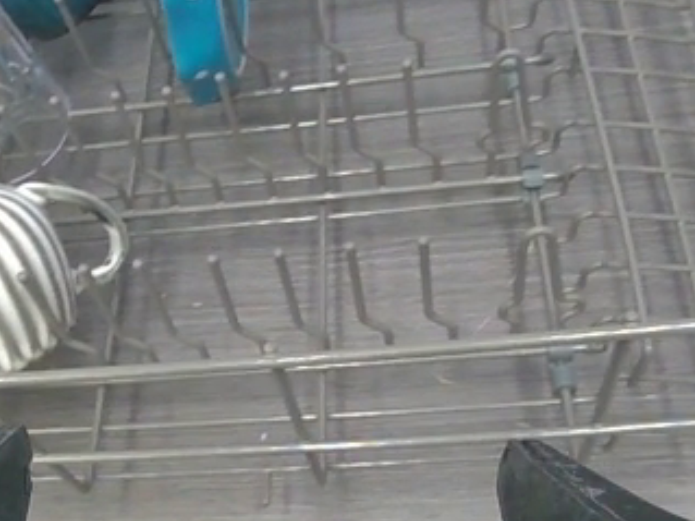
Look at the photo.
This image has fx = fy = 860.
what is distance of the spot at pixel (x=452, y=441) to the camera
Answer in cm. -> 32.5 cm
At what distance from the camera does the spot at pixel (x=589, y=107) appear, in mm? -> 511 mm
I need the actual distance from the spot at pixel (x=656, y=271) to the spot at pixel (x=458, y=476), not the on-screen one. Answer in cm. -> 14.9 cm
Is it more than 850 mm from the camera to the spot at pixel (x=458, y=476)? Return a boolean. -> false
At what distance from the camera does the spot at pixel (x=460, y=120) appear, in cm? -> 51.7 cm
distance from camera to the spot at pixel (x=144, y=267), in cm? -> 47.4 cm
